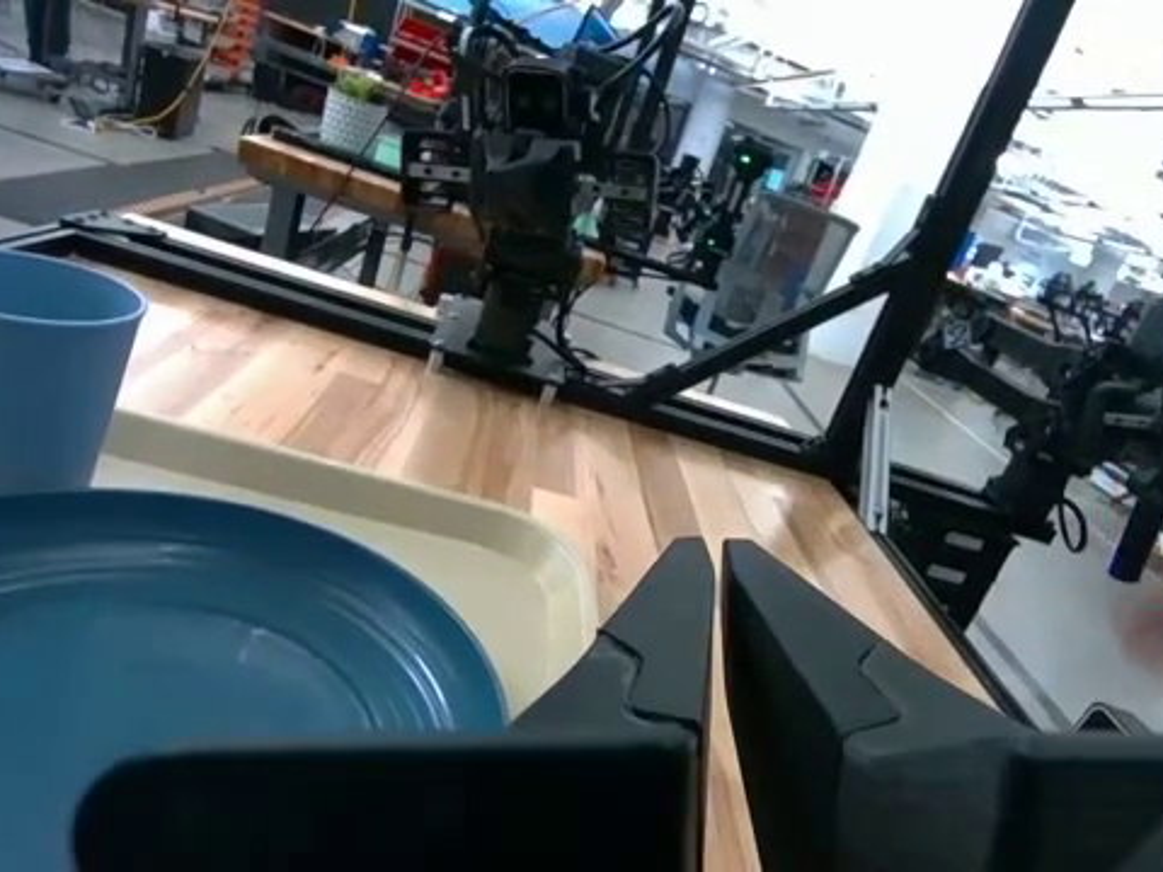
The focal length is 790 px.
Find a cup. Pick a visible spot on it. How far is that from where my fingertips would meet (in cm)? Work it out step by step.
Where the fingertips would meet: at (734, 579), depth ≈ 11.0 cm
Cup: at (8, 364), depth ≈ 29.0 cm
Forward = object depth - fingertip depth = 29.0 - 11.0 = 18.0 cm
Right of the fingertips ≈ -25.4 cm
Down from the fingertips ≈ -4.8 cm
Straight-line distance = √(forward² + right² + down²) = √(18.0² + (-25.4)² + (-4.8)²) = 31.5 cm
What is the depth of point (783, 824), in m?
0.075
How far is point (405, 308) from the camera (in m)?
0.802
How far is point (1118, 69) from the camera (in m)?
4.540
